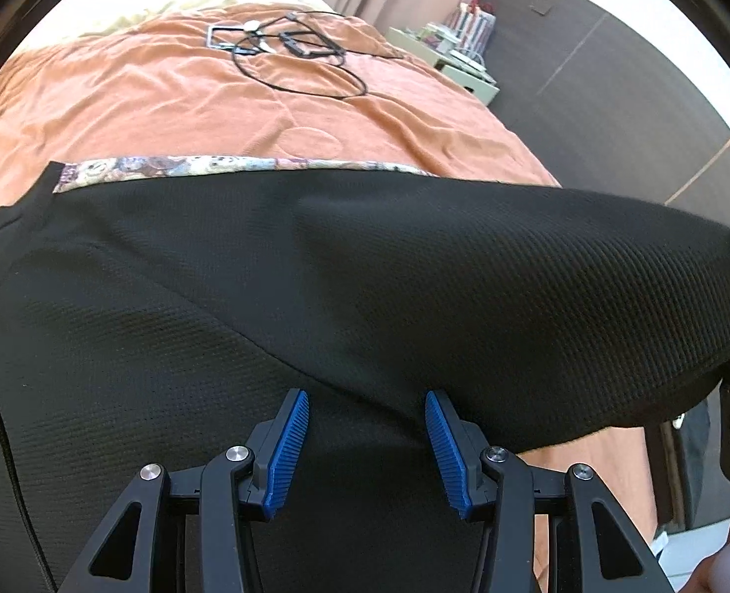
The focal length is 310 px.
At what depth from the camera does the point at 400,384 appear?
12.3 cm

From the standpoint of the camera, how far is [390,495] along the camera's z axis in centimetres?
11.4

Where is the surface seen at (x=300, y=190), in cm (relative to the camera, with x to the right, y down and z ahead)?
(-4.0, -6.6, 17.6)

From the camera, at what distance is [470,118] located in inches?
15.61

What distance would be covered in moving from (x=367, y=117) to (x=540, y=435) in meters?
0.308

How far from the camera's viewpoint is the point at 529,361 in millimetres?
82

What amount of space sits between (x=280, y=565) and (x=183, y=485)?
2.53 inches

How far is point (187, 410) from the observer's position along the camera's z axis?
0.325 feet

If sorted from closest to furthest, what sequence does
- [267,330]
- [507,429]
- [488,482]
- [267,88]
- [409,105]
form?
[488,482] → [507,429] → [267,330] → [267,88] → [409,105]

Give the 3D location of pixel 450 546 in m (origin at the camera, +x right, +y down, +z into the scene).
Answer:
(0.042, 0.120, 0.105)

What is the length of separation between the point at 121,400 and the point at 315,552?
102mm

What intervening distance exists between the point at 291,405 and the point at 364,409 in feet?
0.129

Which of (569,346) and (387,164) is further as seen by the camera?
(387,164)

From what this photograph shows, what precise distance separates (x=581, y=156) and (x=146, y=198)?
1310 mm

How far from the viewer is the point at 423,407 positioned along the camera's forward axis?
121 mm

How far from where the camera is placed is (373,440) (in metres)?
0.123

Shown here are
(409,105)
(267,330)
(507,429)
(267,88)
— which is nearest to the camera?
(507,429)

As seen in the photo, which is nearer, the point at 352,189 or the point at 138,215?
the point at 138,215

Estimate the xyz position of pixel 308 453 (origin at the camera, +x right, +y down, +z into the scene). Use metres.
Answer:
(-0.024, 0.065, 0.112)

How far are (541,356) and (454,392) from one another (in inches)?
1.52

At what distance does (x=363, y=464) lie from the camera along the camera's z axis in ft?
0.384

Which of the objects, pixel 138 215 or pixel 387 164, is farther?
pixel 387 164

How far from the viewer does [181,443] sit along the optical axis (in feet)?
0.302
